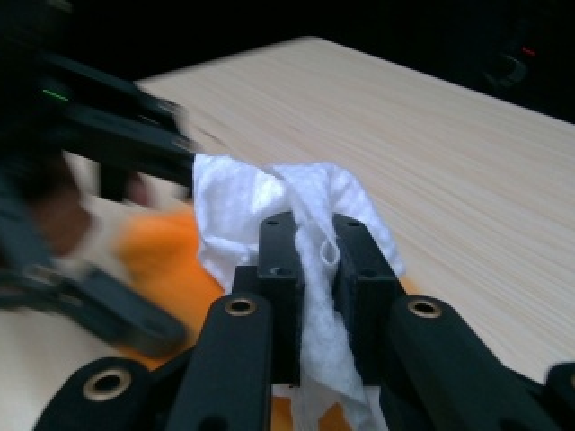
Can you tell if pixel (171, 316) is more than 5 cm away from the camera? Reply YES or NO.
YES
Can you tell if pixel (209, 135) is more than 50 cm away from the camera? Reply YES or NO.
NO
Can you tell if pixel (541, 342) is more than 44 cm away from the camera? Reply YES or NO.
NO
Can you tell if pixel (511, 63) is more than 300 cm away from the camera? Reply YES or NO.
NO
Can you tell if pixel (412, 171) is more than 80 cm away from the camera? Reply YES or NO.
NO
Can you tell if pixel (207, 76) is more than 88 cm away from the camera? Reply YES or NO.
NO
